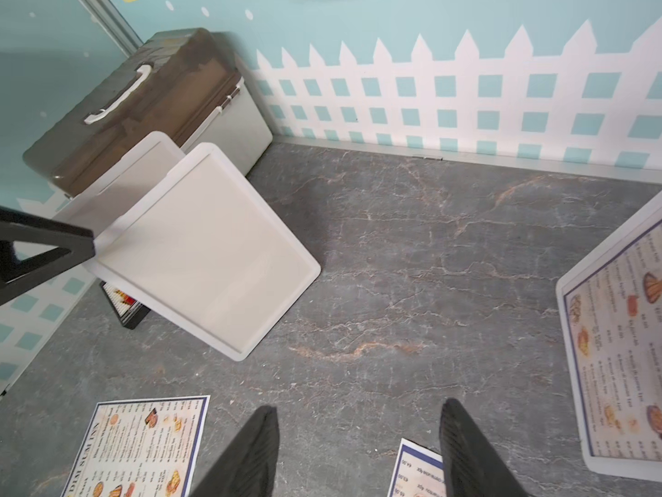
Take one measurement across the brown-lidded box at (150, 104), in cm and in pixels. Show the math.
Physical size: about 30.9 cm
Edge pixels: (59, 187), (216, 46)
Size in pixels = sqrt((216 - 59)^2 + (187 - 46)^2) = 211 px
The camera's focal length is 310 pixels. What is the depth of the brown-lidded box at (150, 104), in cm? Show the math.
Distance from the camera = focal length * physical size / size in pixels = 310 * 30.9 / 211 = 45.4 cm
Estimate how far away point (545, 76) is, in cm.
37.9
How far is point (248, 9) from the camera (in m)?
0.491
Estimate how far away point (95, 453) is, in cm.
43.1
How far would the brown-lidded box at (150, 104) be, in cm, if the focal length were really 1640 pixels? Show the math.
Distance from the camera = focal length * physical size / size in pixels = 1640 * 30.9 / 211 = 240.2 cm
